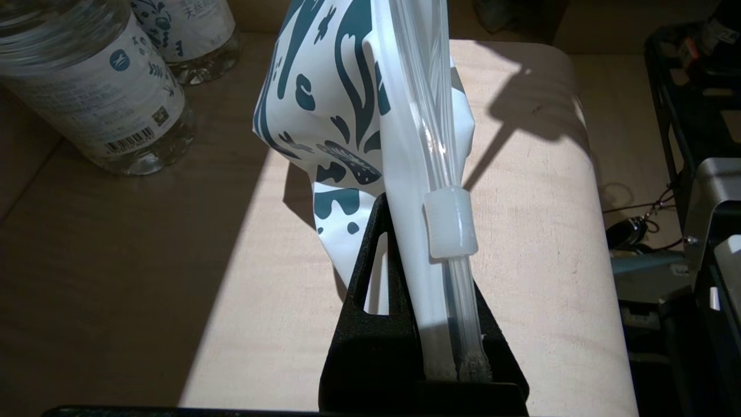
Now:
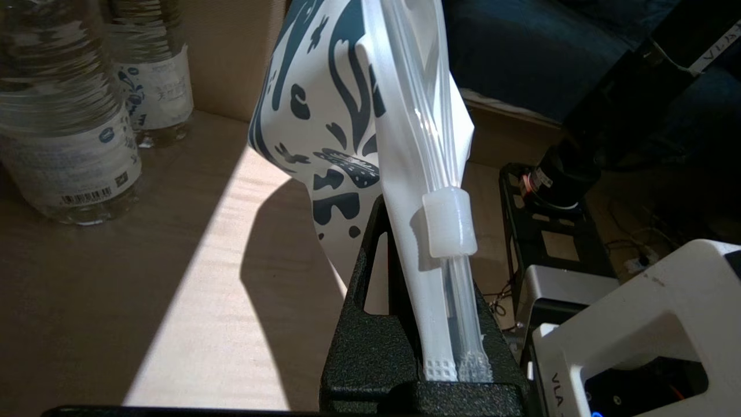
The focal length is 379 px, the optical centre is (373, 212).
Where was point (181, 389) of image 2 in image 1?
[252, 343]
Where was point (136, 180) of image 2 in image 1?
[181, 117]
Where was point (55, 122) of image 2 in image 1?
[53, 50]
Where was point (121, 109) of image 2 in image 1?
[128, 25]
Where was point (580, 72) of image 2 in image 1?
out of view
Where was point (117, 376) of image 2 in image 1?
[186, 331]
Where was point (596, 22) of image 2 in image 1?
out of view
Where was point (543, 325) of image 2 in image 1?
[733, 238]
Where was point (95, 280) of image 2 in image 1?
[158, 230]
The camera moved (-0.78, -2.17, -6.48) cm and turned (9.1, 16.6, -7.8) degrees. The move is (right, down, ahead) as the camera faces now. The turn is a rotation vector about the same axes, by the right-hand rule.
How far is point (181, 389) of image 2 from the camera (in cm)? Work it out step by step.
In image 1: (252, 343)
Lens distortion: small
Without the rotation = (252, 343) rotated by (-9.1, -16.6, 7.8) degrees = (71, 413)
Parallax in x = 71 − 181 = -110 px
Pixels from centre = 71 − 373 = -302 px
Depth = (focal length × move right − pixels from centre × move ahead) / parallax = (379 × (-0.78) − (-302) × (-6.48)) / (-110) = (-295.62 − 1956.96) / (-110) = -2252.58 / (-110) = 20.5 cm
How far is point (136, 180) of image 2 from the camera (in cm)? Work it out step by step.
In image 1: (181, 117)
Lens distortion: small
Without the rotation = (181, 117) rotated by (-9.1, -16.6, 7.8) degrees = (40, 128)
Parallax in x = 40 − 136 = -96 px
Pixels from centre = 40 − 373 = -333 px
Depth = (focal length × move right − pixels from centre × move ahead) / parallax = (379 × (-0.78) − (-333) × (-6.48)) / (-96) = (-295.62 − 2157.84) / (-96) = -2453.46 / (-96) = 25.6 cm
